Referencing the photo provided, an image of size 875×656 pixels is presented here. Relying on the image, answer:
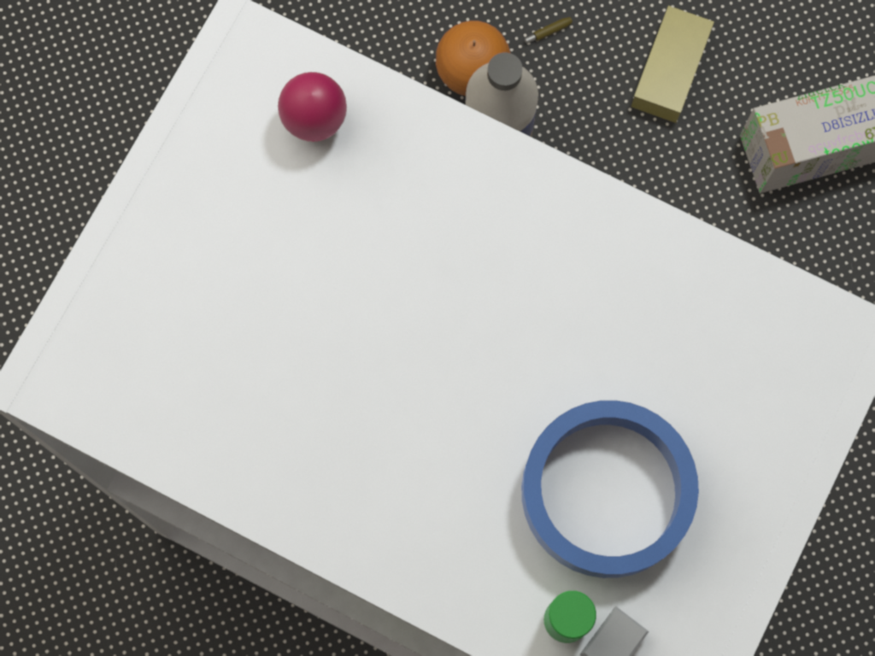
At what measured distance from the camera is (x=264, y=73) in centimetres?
102.1

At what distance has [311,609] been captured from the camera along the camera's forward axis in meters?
1.563

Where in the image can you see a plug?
[549, 30]

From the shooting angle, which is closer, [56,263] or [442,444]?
[442,444]

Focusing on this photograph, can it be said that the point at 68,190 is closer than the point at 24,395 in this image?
No

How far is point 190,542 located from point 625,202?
0.715 meters

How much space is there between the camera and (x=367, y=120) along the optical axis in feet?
3.328

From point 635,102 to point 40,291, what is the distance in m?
0.598

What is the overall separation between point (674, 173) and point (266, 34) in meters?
0.729

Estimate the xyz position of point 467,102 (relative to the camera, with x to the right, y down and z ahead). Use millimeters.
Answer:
(27, -201, 1544)

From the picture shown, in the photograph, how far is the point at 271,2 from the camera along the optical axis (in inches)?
67.52

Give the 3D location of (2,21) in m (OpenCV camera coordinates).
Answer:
(-0.429, -0.302, 1.709)

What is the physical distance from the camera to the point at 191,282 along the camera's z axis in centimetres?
99.1

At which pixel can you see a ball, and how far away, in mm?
(312, 106), 975 mm

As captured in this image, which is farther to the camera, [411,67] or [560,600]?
[411,67]

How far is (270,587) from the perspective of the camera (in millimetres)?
1567

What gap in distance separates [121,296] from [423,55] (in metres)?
0.775

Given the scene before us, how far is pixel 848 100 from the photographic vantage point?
1614 mm

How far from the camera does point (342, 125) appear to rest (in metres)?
1.014
